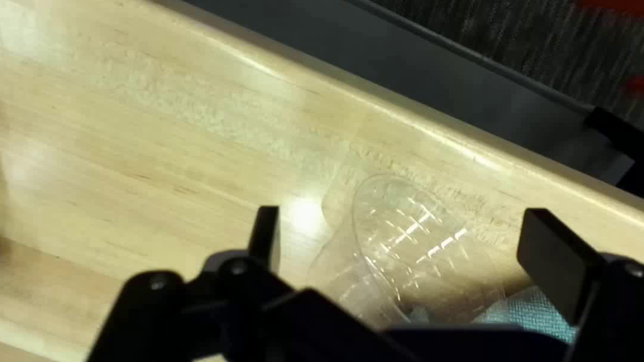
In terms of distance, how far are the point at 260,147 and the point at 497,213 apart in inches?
5.68

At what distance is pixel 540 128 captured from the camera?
120.7 cm

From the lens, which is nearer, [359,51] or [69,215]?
[69,215]

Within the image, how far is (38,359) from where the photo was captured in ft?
1.165

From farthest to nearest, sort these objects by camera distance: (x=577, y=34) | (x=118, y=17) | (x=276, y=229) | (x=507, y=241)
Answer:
1. (x=577, y=34)
2. (x=507, y=241)
3. (x=118, y=17)
4. (x=276, y=229)

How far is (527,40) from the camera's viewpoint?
3.686ft

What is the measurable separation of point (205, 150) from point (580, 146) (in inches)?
49.11

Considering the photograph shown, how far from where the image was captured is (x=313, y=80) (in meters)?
0.232

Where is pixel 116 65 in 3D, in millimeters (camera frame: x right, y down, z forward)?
(-111, -63, 236)

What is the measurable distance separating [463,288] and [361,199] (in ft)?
0.300

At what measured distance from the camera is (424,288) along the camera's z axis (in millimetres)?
283

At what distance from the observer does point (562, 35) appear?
43.74 inches

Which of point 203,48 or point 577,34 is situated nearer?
point 203,48

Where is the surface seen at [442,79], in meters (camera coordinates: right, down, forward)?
(0.320, -0.271, 1.162)

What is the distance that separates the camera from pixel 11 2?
22.5 centimetres

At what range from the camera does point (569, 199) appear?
0.252m

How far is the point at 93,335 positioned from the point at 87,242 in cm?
8.9

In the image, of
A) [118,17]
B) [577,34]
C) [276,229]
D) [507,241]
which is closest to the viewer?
[276,229]

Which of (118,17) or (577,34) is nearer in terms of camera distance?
(118,17)

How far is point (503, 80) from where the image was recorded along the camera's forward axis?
45.60 inches

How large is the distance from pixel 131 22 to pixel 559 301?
227mm

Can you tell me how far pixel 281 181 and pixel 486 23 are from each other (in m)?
1.038

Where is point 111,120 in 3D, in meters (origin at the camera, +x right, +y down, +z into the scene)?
(-0.121, -0.035, 0.253)
